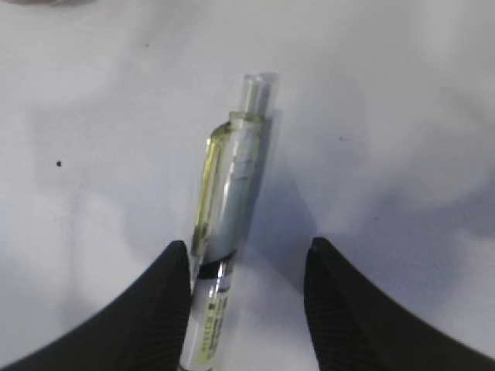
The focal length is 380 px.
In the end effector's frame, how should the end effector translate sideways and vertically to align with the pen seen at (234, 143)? left by 3 mm; up by 33 mm
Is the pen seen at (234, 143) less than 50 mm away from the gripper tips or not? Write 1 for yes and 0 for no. 1
